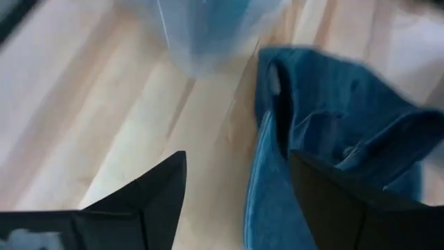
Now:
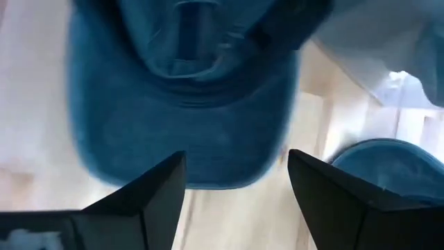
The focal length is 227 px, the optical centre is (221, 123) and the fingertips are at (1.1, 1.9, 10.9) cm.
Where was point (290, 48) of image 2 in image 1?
[415, 158]
